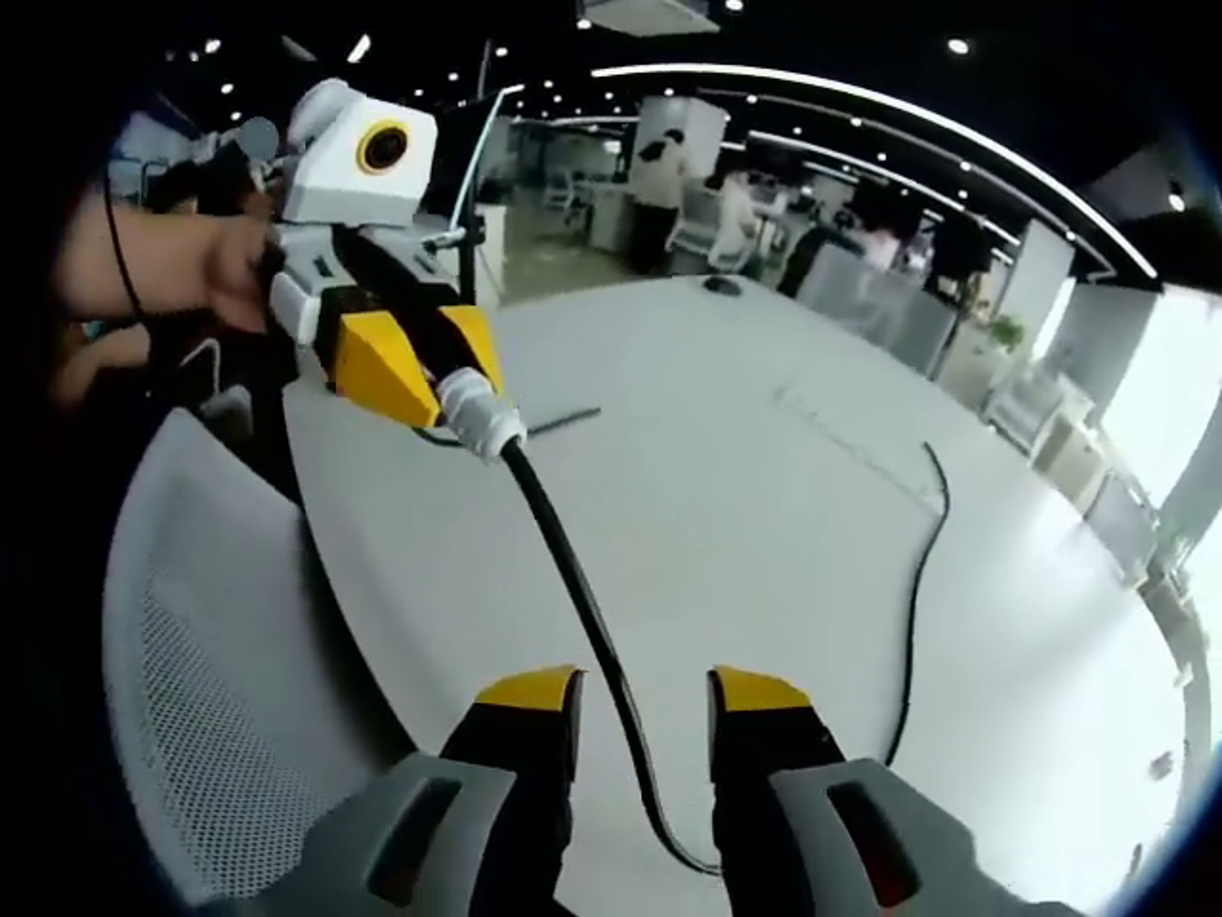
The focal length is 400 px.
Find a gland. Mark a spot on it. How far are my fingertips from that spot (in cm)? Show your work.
Where the fingertips would meet: at (640, 659), depth ≈ 12.5 cm
Gland: at (480, 409), depth ≈ 11.4 cm
Forward = object depth − fingertip depth = 11.4 − 12.5 = -1.1 cm
Right of the fingertips ≈ -4.8 cm
Down from the fingertips ≈ -8.1 cm
Total distance = √(forward² + right² + down²) = √((-1.1)² + (-4.8)² + (-8.1)²) = 9.5 cm
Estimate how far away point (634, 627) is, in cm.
27.6
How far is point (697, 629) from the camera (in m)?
0.282
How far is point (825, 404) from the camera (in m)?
0.581
